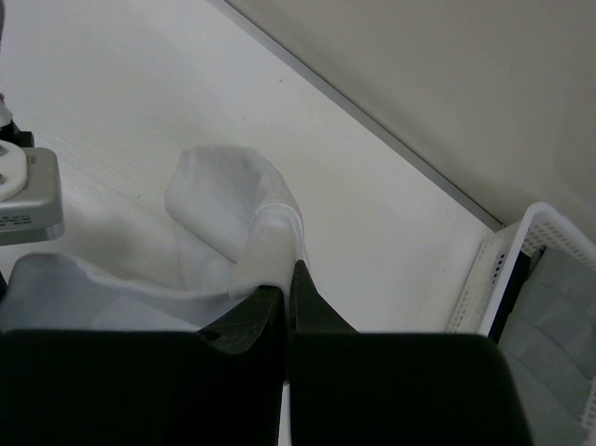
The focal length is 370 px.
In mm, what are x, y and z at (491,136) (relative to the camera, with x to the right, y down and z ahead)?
(246, -110, 462)

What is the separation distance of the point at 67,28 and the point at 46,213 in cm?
34.3

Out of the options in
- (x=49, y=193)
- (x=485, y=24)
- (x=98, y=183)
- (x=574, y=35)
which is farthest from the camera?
(x=98, y=183)

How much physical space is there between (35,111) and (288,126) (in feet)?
0.918

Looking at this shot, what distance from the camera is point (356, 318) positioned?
19.50 inches

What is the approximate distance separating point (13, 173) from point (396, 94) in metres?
0.432

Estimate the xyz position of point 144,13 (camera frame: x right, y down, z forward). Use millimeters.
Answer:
(-182, -248, 437)

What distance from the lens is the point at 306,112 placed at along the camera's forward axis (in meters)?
0.505

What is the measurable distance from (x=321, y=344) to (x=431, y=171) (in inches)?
23.12

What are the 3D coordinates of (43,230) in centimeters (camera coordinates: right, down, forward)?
(-12.1, 0.3, 17.8)

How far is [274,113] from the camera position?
0.486m

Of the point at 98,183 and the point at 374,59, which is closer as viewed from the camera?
the point at 98,183

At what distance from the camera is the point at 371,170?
0.533m

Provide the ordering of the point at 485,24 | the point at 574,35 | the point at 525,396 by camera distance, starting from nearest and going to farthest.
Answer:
the point at 574,35 < the point at 485,24 < the point at 525,396

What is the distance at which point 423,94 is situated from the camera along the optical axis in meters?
0.455

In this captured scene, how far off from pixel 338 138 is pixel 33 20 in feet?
1.219

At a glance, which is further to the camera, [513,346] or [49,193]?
[513,346]

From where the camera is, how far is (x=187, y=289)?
41.4 centimetres

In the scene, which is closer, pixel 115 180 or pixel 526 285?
pixel 115 180

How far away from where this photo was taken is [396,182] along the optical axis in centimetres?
54.8

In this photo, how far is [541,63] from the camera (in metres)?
0.345

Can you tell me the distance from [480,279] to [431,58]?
314 millimetres

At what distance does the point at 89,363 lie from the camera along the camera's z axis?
1.29 inches
